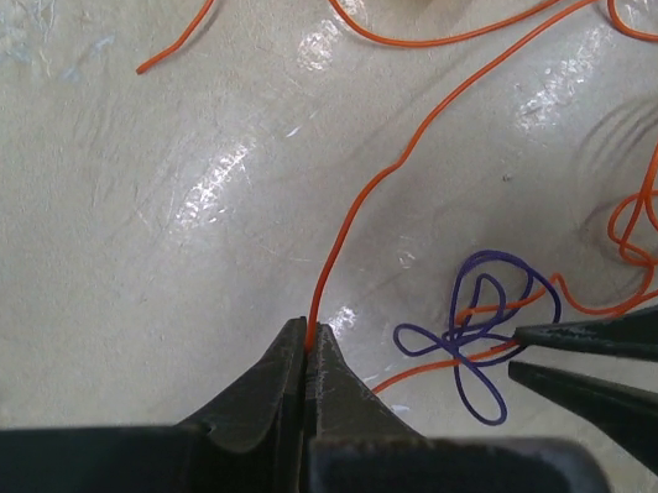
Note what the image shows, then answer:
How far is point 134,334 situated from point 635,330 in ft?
0.590

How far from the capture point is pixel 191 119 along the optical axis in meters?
0.179

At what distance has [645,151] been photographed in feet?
0.577

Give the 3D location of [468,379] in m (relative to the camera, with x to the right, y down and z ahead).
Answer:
(0.059, 0.057, 0.202)

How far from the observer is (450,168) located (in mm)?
180

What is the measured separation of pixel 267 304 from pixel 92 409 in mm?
95

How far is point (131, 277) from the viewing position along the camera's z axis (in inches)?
7.71

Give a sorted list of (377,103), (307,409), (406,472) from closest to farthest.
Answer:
1. (406,472)
2. (307,409)
3. (377,103)

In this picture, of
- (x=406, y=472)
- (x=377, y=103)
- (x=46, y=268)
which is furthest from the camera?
(x=46, y=268)

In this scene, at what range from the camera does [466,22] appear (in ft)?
0.549

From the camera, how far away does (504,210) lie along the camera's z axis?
0.184 metres

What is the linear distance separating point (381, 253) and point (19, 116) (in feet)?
0.481

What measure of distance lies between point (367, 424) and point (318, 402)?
0.014 meters

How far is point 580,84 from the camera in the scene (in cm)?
17.1

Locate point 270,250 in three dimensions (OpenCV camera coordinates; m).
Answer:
(-0.023, 0.001, 0.191)

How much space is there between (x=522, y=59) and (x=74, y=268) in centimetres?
18.9

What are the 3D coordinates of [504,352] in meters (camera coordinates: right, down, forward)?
(0.073, 0.044, 0.198)

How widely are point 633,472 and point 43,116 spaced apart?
289mm

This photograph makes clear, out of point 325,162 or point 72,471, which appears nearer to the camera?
point 72,471

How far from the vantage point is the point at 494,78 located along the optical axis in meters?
0.172

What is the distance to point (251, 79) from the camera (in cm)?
17.5

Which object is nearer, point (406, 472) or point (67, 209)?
point (406, 472)

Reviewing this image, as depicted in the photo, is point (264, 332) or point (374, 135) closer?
point (374, 135)
